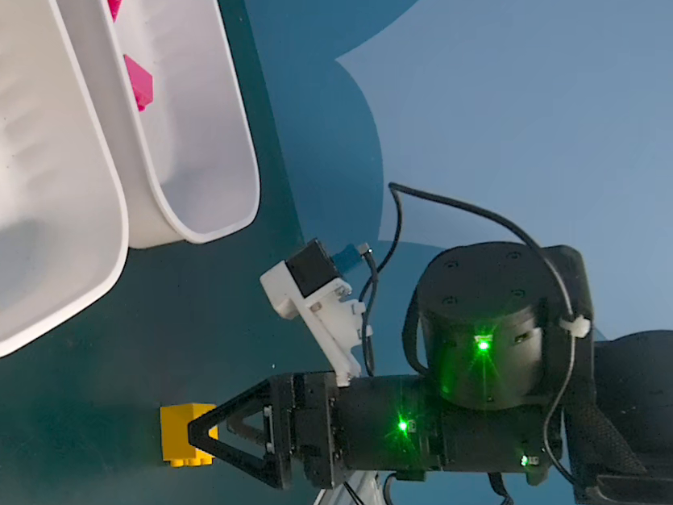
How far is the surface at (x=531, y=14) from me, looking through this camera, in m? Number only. 0.674
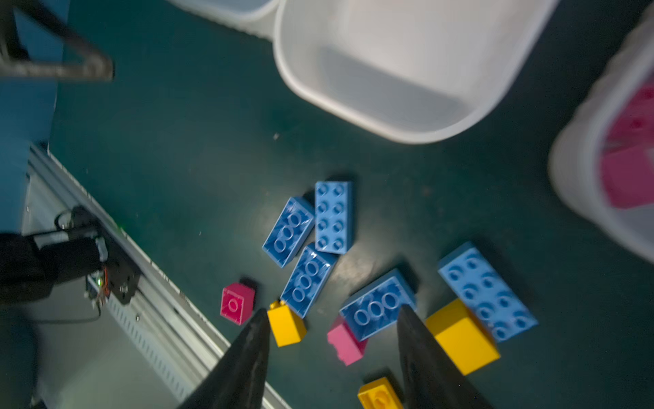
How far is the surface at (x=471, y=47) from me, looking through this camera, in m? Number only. 0.183
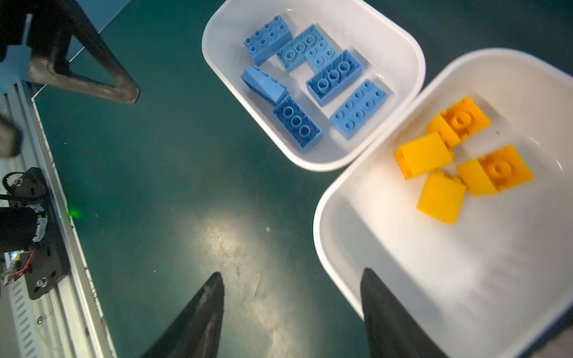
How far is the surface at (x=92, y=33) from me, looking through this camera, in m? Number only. 0.154
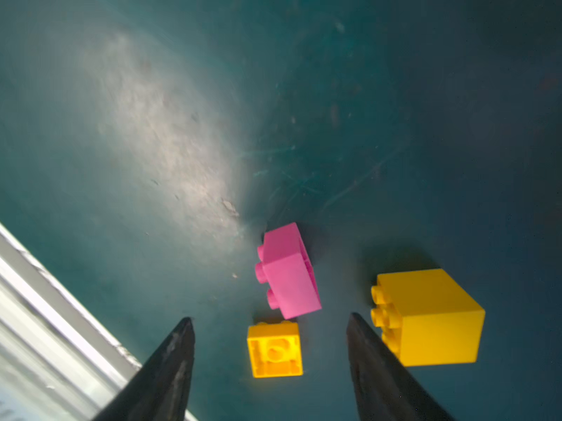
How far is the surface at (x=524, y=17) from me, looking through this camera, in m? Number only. 0.106
